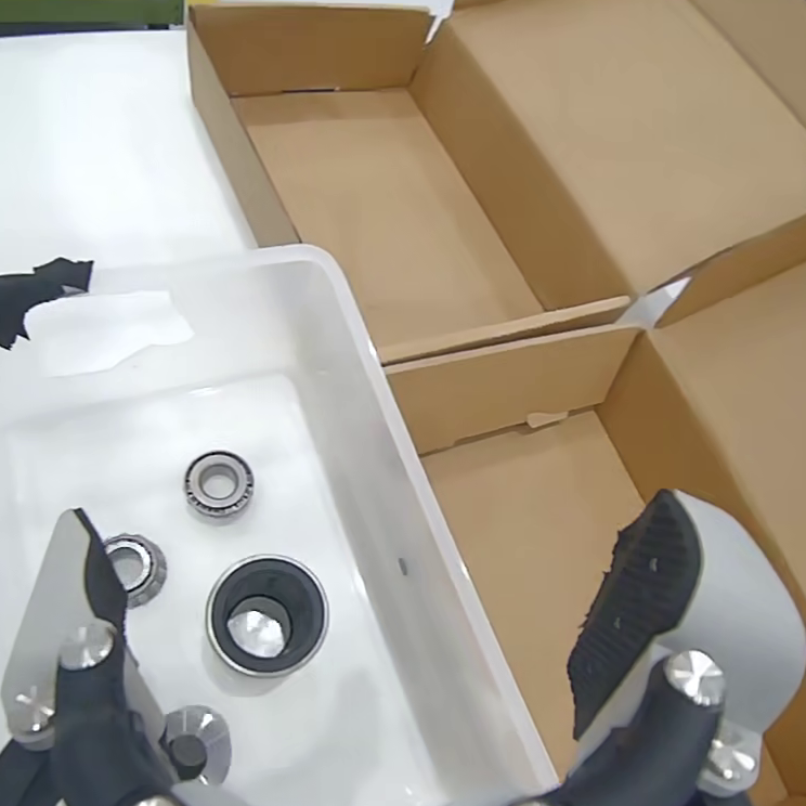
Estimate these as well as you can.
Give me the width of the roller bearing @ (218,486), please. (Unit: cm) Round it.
I'd say 4 centimeters.

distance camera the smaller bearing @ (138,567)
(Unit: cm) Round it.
About 27 centimeters from the camera.

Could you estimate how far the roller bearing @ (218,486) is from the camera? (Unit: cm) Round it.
About 30 centimeters from the camera.

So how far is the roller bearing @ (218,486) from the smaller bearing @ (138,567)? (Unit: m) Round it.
Around 0.06 meters.

